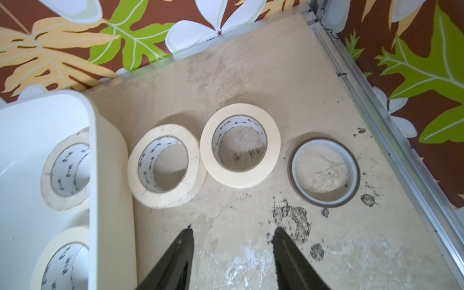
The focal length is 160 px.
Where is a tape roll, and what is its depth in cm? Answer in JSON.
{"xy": [235, 115], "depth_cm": 24.7}
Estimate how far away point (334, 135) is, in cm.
25.1
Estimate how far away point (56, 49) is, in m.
0.297
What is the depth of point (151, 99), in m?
0.322
